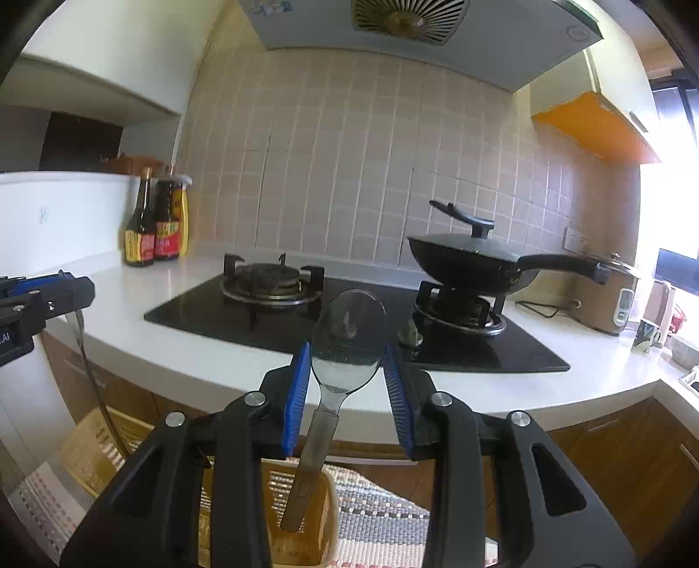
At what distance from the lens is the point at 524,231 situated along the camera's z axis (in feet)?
2.551

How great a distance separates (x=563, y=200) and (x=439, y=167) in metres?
0.537

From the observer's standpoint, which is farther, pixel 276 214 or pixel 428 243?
pixel 276 214

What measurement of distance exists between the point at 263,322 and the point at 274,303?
0.075 metres

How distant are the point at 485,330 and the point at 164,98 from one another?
1091 millimetres

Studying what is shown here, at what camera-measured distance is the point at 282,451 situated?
0.210 ft

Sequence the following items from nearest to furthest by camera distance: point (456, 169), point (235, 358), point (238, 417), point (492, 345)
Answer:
1. point (238, 417)
2. point (235, 358)
3. point (492, 345)
4. point (456, 169)

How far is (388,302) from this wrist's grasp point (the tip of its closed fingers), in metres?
0.470

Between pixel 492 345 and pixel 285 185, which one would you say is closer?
pixel 492 345

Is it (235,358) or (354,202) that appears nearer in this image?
(235,358)

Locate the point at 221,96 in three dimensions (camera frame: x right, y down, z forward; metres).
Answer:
(-0.434, -0.641, 0.676)

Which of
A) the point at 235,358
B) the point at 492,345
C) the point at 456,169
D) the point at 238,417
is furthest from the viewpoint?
the point at 456,169

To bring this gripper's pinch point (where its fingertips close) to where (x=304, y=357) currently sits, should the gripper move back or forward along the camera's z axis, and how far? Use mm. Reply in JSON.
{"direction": "back", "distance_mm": 21}

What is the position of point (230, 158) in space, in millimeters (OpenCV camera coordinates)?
(-377, -405, 736)

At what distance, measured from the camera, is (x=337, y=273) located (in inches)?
31.52

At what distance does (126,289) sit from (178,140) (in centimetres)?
60.5

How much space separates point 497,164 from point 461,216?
0.451 metres

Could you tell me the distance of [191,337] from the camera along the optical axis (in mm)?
315

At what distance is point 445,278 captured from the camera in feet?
1.642

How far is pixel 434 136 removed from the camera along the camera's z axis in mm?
714

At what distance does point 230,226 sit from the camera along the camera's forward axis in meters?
0.792

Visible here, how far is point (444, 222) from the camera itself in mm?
781

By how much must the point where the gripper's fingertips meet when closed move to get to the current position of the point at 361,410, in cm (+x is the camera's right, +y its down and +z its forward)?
(1.2, 8.9, 11.7)

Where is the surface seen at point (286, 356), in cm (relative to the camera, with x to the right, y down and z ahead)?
(-7.7, 8.9, 32.1)

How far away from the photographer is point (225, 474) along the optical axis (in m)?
0.047

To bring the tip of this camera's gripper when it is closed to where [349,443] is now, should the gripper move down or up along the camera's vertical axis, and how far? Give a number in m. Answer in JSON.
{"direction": "down", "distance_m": 0.144}

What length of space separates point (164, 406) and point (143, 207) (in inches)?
21.88
